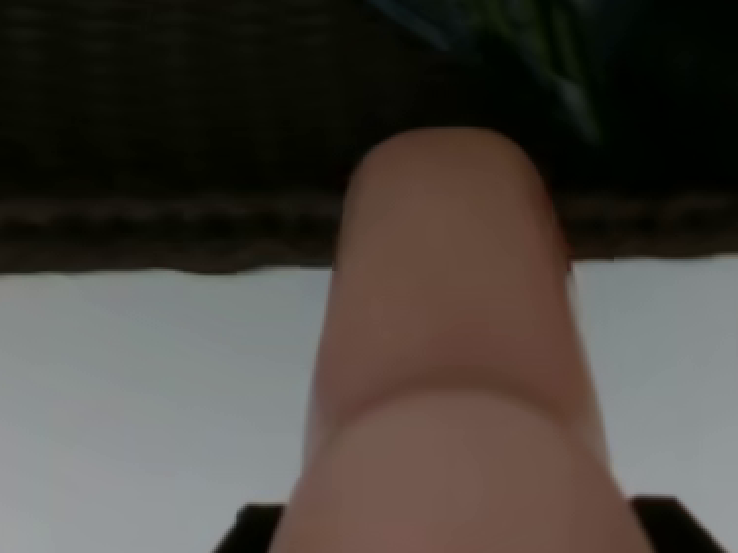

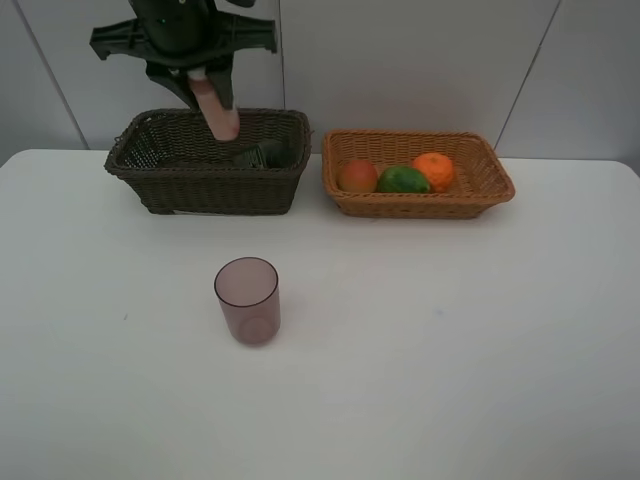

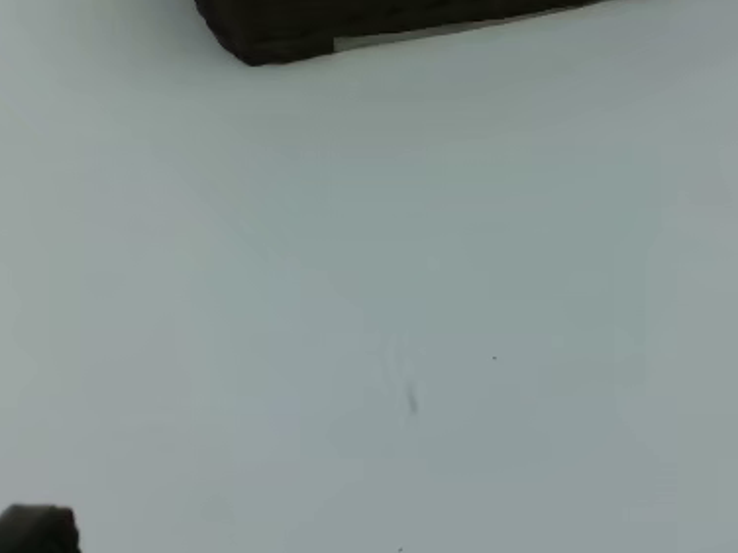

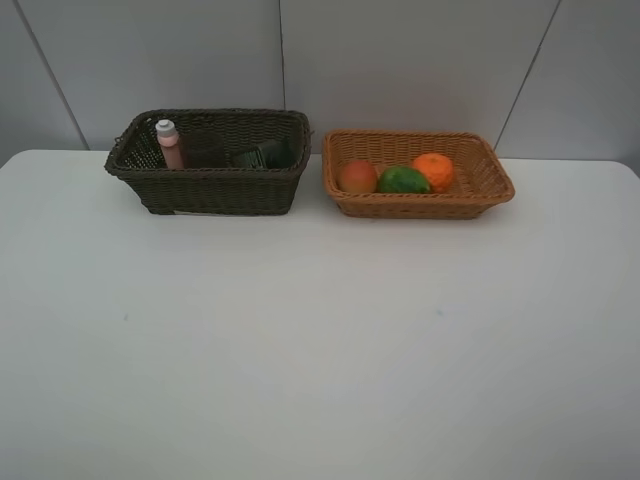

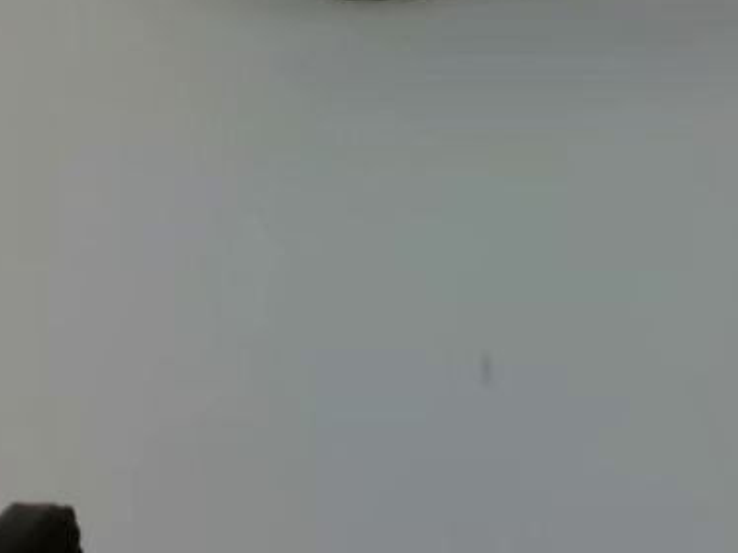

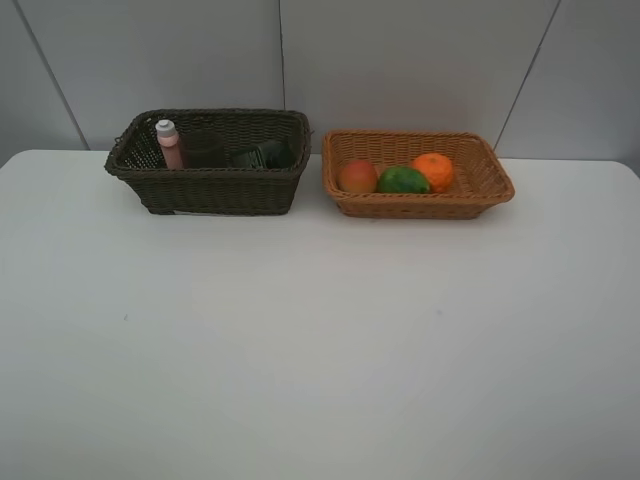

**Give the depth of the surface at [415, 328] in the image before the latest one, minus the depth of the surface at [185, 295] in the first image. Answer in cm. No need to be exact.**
10 centimetres

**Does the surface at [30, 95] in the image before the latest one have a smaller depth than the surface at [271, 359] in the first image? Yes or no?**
No

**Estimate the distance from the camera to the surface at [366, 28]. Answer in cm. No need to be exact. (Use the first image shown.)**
Approx. 33 centimetres

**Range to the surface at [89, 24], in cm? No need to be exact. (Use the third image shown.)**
Approx. 59 centimetres

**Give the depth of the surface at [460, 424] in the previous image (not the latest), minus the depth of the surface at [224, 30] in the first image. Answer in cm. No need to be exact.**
8 centimetres

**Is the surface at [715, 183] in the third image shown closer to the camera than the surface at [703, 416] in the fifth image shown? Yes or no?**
No

